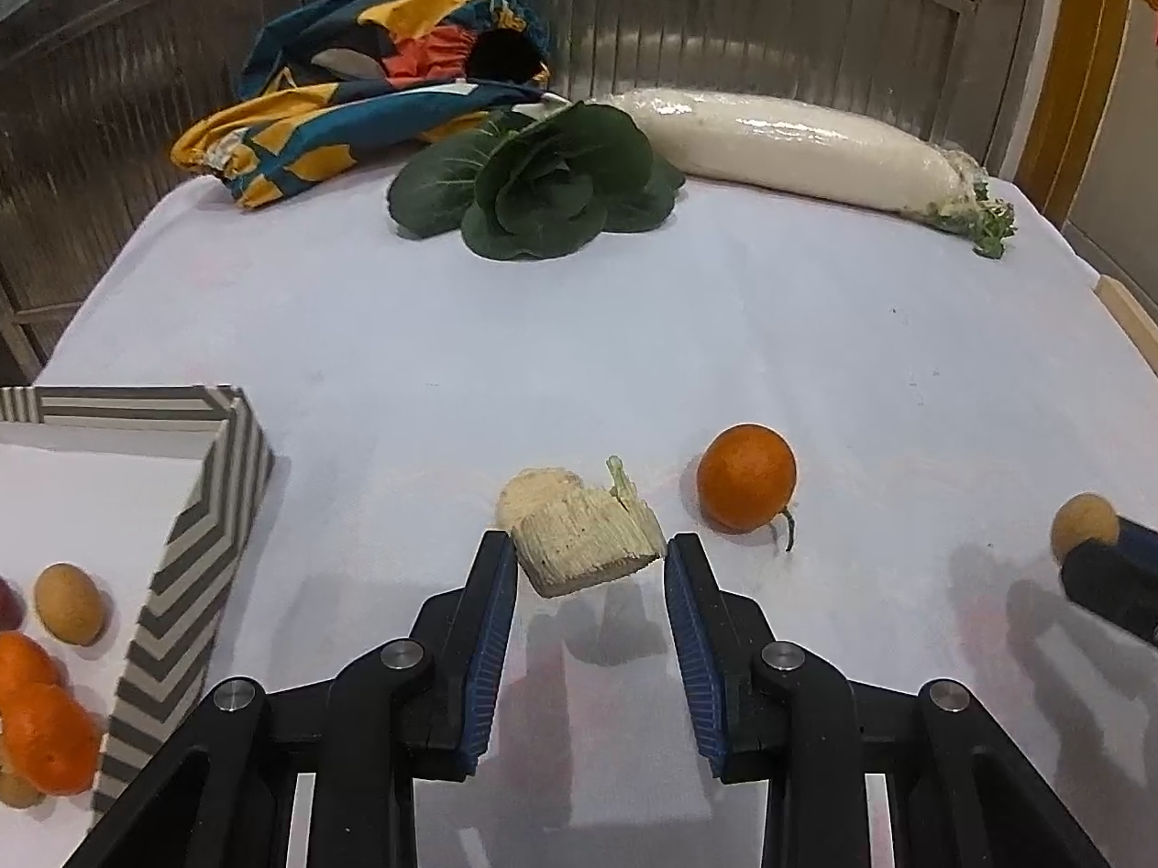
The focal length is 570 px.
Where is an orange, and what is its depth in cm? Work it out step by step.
Pixel: (744, 474)
Edge pixels: (743, 532), (749, 425)
Apparent span = √((749 − 743)² + (532 − 425)²) = 107 px
Real span ≈ 3.2 cm
Depth = focal length × real span / apparent span = 570 × 3.2 / 107 = 17.0 cm
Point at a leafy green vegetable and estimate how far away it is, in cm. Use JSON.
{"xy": [541, 188], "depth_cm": 30.0}
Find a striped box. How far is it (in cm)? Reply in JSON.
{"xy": [159, 685], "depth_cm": 10.0}
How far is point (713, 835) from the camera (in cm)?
10.9
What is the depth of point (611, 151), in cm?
29.4
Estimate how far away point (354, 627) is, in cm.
14.4
